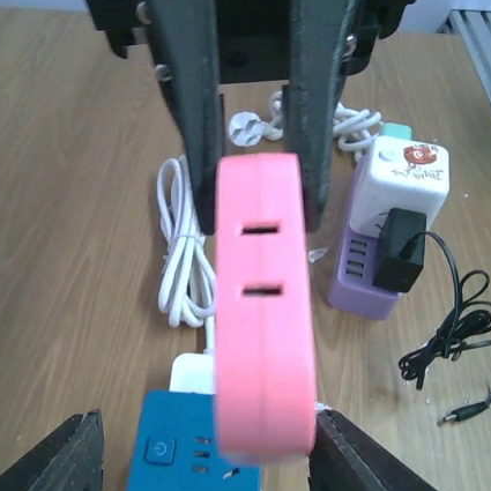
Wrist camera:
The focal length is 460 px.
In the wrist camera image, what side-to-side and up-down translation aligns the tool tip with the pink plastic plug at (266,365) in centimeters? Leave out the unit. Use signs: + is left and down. [-1.0, -2.7]
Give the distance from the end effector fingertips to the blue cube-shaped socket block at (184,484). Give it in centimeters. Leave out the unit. 11.9
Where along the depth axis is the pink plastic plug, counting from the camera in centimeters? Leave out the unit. 7.5
